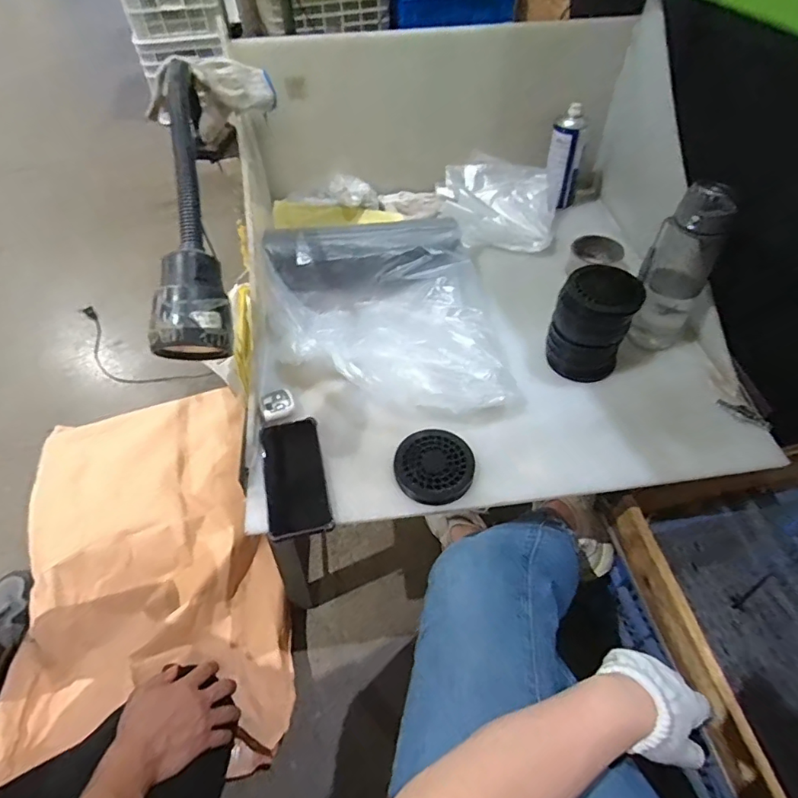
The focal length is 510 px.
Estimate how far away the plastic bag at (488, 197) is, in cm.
95.7
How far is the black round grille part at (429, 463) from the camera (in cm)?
64.6
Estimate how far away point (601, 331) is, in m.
0.681
